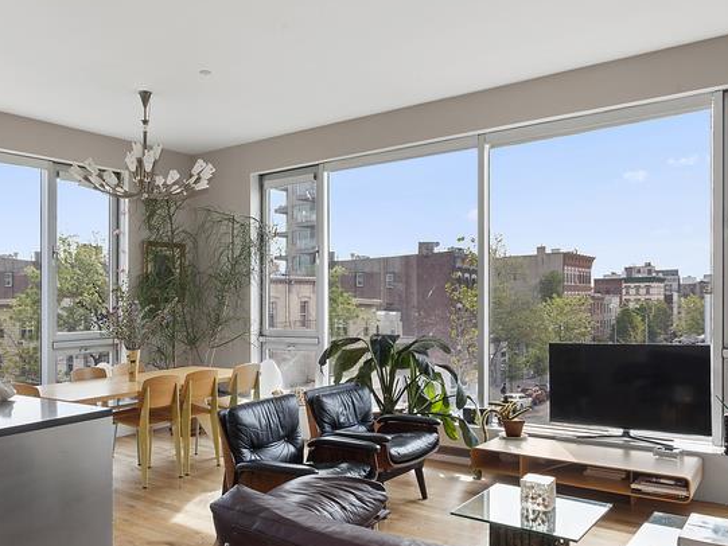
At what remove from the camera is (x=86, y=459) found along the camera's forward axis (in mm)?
2416

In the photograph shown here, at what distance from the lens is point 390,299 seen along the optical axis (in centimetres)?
611

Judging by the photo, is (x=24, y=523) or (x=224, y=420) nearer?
(x=24, y=523)

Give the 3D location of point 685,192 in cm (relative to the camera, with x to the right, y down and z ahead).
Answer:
(219, -54, 497)

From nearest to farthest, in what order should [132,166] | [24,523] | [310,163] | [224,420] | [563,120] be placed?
[24,523] < [224,420] < [132,166] < [563,120] < [310,163]

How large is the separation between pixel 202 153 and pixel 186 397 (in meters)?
3.25

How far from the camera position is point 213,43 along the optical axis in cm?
423

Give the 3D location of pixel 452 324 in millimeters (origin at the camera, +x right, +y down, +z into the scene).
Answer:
(730, 457, 5729)

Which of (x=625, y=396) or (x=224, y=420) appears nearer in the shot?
(x=224, y=420)

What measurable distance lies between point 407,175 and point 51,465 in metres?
4.39

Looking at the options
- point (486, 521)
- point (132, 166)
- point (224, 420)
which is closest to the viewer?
point (486, 521)

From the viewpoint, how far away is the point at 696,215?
491 cm

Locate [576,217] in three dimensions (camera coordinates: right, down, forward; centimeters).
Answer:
(158, -41, 531)

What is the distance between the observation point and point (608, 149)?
5.24 metres

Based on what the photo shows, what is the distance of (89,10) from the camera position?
12.0 ft

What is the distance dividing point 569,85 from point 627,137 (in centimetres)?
57

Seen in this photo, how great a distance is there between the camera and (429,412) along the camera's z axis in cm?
512

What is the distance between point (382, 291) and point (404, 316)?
328 mm

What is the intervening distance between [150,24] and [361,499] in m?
3.03

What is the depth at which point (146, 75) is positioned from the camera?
4.72 meters

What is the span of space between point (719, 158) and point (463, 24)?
2021mm

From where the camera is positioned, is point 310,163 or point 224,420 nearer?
point 224,420

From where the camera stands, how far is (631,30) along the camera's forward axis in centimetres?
445
